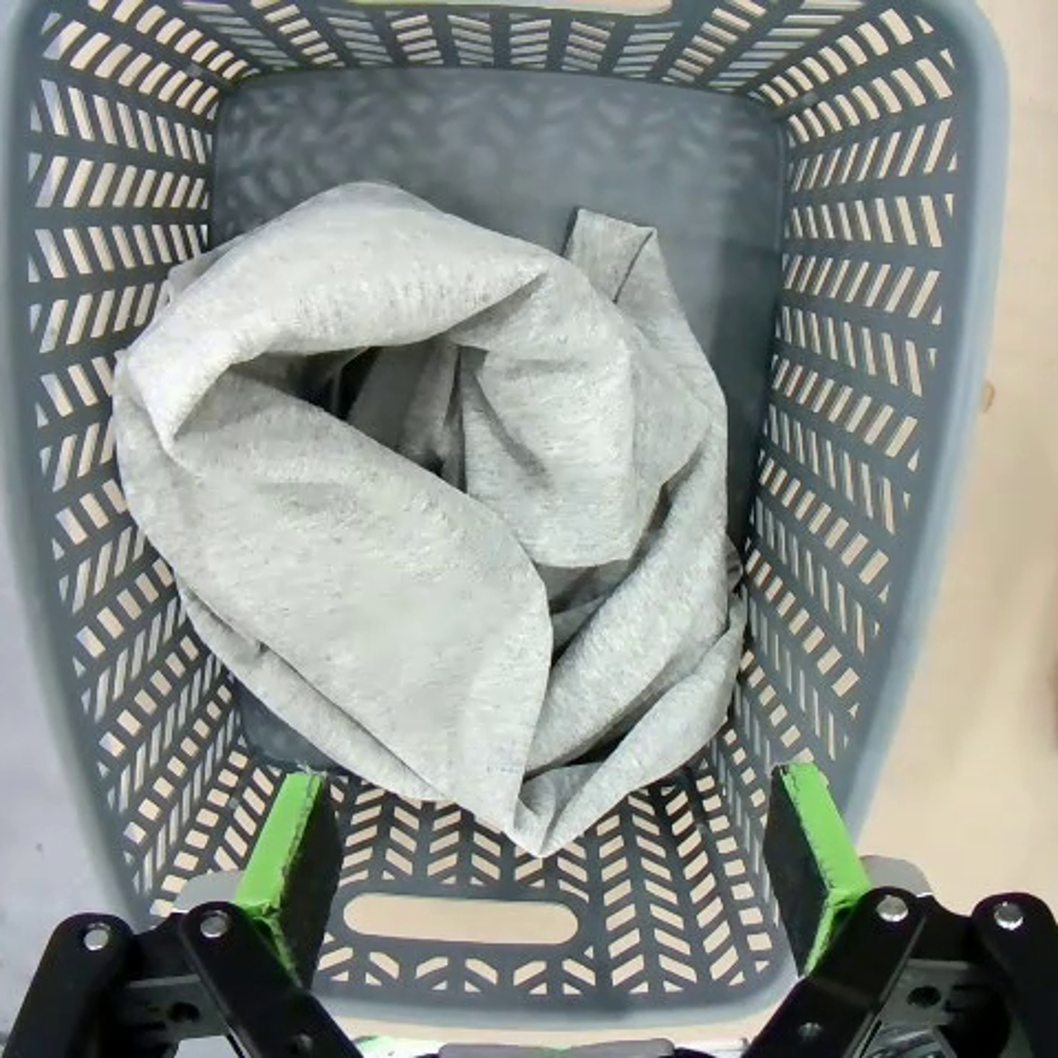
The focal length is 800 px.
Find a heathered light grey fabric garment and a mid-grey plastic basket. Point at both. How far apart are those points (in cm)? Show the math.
Heathered light grey fabric garment: pixel (463, 583), depth ≈ 22.5 cm
Mid-grey plastic basket: pixel (807, 148), depth ≈ 23.0 cm
Offset across the image ≈ 17.7 cm
Depth offset = 23.0 - 22.5 = 0.5 cm
Straight-line distance = sqrt(offset across the image^2 + depth offset^2) = sqrt(17.7^2 + 0.5^2) = 17.7 cm
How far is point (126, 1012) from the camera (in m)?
0.08
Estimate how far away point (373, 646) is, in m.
0.24
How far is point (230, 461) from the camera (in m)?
0.17
